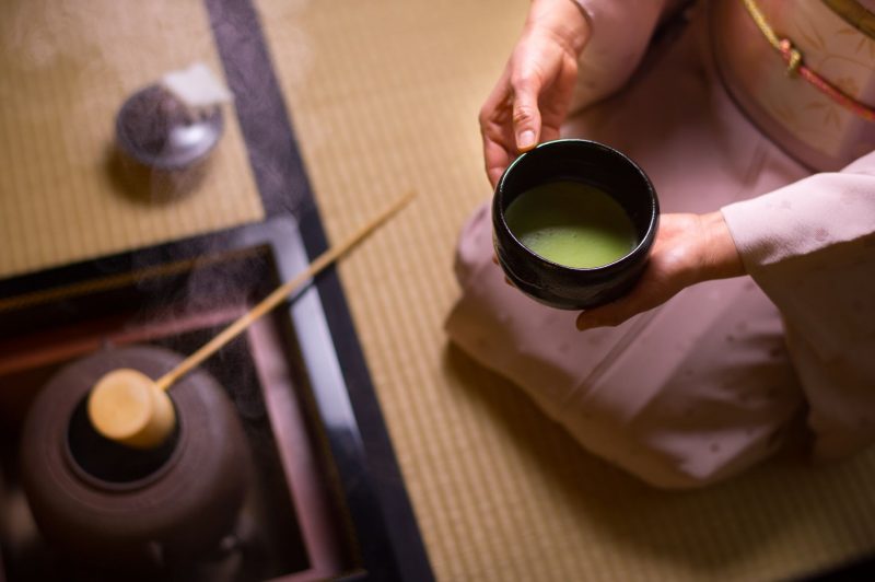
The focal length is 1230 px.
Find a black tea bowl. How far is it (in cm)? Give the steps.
Position in the image: (591, 174)
Edges: (560, 307), (591, 141)
Span in the image = √((591 - 560)² + (307 - 141)²) = 169 px
Physical span ≈ 11.7 cm
Distance from the camera = focal length × physical span / span in the image = 1230 × 11.7 / 169 = 85.2 cm
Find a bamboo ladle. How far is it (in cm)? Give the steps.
Position in the image: (149, 397)
Edges: (101, 432), (413, 194)
Span in the image = √((413 - 101)² + (432 - 194)²) = 392 px
Physical span ≈ 32.7 cm
Distance from the camera = focal length × physical span / span in the image = 1230 × 32.7 / 392 = 102.6 cm
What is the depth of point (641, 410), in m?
1.093
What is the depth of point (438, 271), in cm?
134.3
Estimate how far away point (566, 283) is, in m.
0.824
